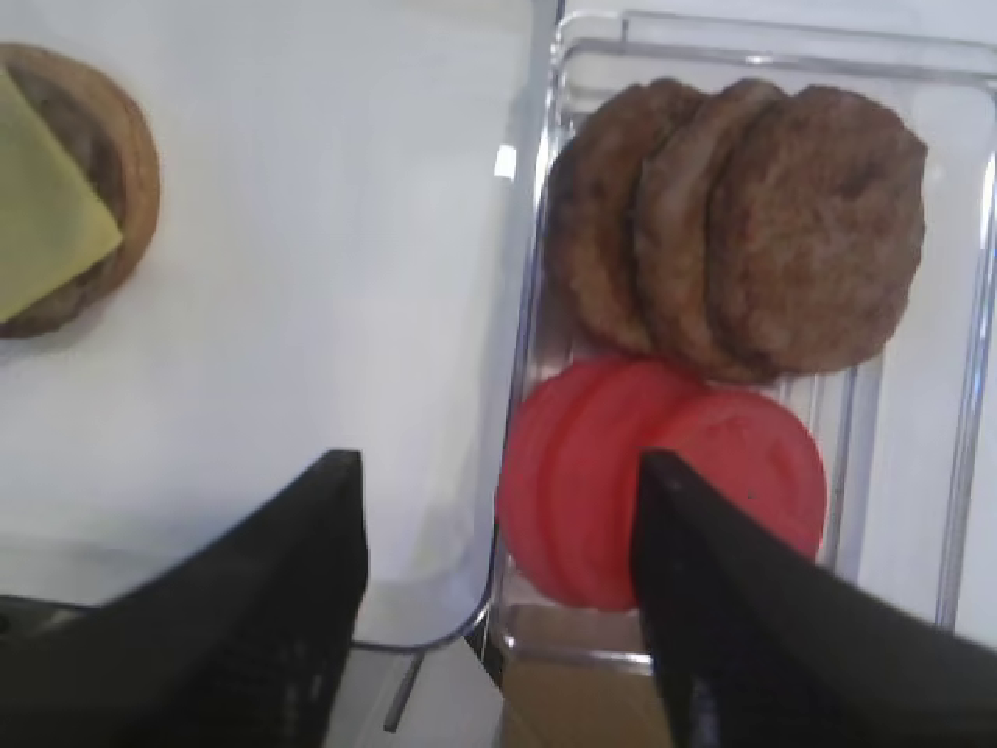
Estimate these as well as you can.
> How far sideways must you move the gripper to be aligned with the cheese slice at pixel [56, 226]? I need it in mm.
137 left
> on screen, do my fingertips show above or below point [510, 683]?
above
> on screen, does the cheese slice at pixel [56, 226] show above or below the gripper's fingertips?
above
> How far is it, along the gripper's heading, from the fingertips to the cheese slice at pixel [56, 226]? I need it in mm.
131
